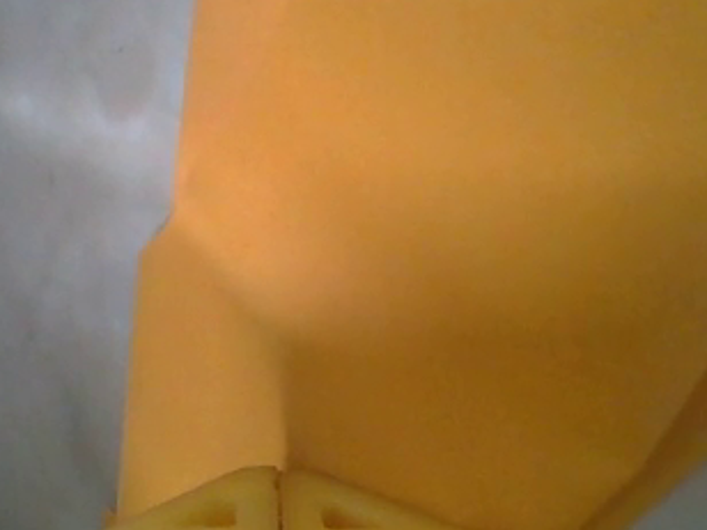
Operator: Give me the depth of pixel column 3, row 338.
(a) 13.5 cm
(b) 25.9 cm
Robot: (a) 13.5 cm
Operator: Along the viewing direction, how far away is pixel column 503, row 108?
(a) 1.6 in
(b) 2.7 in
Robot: (b) 2.7 in
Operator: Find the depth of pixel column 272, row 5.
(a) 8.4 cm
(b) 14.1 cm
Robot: (a) 8.4 cm
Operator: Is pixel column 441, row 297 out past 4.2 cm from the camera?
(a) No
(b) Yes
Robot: (b) Yes
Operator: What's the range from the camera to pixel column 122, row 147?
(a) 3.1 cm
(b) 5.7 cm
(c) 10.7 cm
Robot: (c) 10.7 cm
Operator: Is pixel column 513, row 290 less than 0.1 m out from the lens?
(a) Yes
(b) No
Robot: (a) Yes
